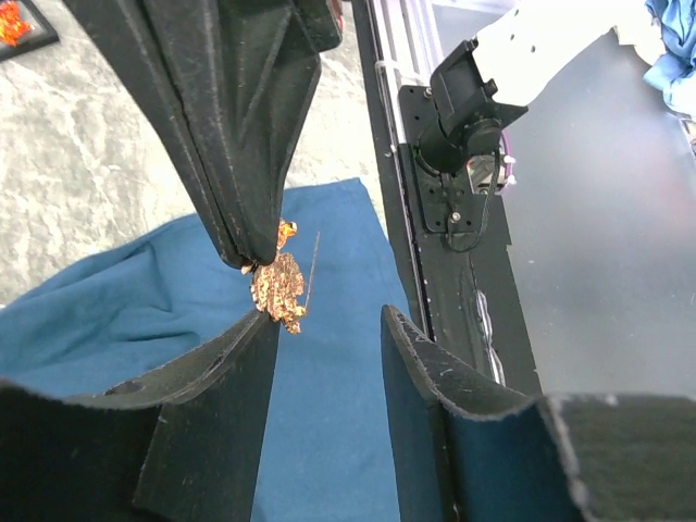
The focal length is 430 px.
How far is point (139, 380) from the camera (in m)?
0.082
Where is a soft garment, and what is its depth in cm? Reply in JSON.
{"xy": [132, 307], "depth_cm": 36.2}
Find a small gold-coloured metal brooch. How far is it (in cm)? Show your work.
Position in the image: (278, 282)
Edges: (270, 314), (285, 222)
Span in the image = √((285 - 270)² + (314 - 222)²) = 93 px
Physical span ≈ 3.1 cm
Depth = focal length · physical span / span in the image = 430 · 3.1 / 93 = 14.3 cm
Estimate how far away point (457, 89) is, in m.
0.392
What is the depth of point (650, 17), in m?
0.651
